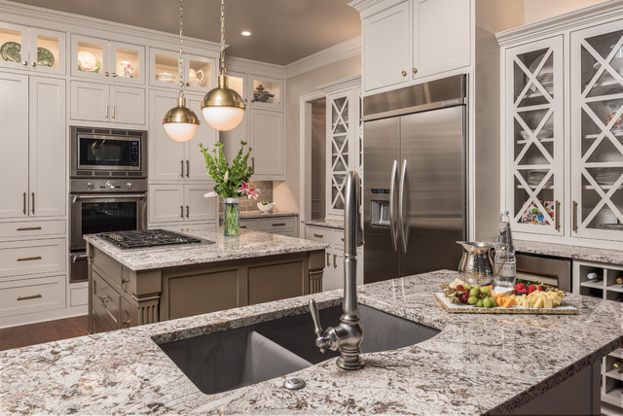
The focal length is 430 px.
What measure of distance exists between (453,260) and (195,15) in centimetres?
317

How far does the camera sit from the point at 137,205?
440 cm

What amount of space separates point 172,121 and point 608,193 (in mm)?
2752

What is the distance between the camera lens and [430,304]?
4.47ft

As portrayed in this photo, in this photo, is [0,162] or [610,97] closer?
[610,97]

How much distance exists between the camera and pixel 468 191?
2.83 meters

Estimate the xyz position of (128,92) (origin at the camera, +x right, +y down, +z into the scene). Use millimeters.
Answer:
(-1872, -1177, 4367)

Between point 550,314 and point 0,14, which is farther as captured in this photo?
point 0,14

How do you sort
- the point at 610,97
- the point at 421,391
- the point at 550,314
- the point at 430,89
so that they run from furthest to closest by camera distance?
the point at 430,89 → the point at 610,97 → the point at 550,314 → the point at 421,391

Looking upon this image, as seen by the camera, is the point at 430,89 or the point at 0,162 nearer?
the point at 430,89

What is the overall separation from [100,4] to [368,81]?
2456 mm

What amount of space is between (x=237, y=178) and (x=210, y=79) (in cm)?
245

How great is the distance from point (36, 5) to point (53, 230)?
6.71 feet

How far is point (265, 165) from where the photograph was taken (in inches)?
220

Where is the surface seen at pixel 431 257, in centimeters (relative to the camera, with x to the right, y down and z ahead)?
(85, 35, 304)

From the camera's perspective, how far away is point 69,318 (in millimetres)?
4148

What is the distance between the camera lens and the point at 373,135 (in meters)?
3.49

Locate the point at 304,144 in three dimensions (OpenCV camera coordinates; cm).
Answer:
(-9, -76, 510)

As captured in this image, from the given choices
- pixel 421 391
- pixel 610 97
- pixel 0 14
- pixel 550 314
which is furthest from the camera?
pixel 0 14

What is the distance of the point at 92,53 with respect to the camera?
169 inches

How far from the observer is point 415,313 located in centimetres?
127

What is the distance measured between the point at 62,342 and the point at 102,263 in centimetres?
183

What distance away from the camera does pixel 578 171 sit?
262cm
